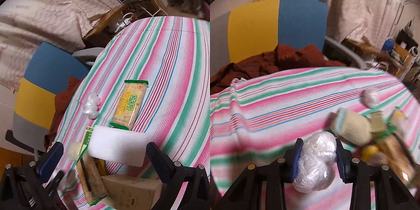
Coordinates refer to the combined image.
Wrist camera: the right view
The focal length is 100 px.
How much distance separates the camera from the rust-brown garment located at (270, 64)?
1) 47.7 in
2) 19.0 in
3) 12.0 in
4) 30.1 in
2)
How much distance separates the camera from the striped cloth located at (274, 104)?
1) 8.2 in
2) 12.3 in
1)
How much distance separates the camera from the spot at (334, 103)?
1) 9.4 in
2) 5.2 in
1)
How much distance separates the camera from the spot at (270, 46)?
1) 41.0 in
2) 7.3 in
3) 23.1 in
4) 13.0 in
3)
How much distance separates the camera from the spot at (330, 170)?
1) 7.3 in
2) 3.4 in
2)
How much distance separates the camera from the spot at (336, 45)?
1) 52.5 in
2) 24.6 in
2)
